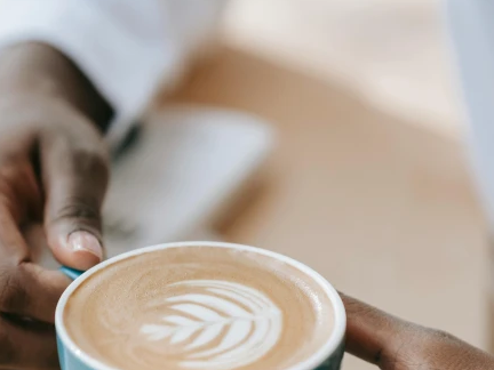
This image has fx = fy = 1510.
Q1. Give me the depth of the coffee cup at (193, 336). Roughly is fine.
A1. About 54 cm.

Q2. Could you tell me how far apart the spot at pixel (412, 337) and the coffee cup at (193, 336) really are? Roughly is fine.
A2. About 8 cm.

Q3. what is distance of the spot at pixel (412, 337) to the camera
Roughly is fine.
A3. About 56 cm.

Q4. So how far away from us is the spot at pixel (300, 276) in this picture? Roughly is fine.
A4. About 57 cm.

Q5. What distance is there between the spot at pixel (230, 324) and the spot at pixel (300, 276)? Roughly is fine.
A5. About 4 cm.

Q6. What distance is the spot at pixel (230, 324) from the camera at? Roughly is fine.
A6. About 55 cm.

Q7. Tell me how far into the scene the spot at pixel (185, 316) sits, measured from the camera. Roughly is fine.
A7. About 55 cm.

